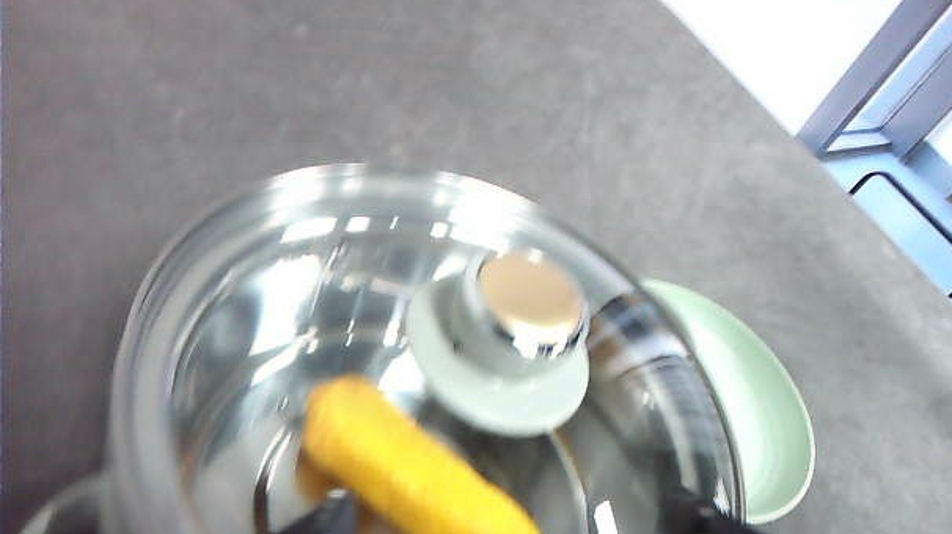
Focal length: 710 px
Would the centre of the photo get closer to the lid located at x=300, y=292 if the lid located at x=300, y=292 were nudged slightly leftward?

no

With image rows numbered from the top starting at zero, is the row number of the lid located at x=300, y=292 smaller than that of the yellow corn located at x=426, y=487?

yes

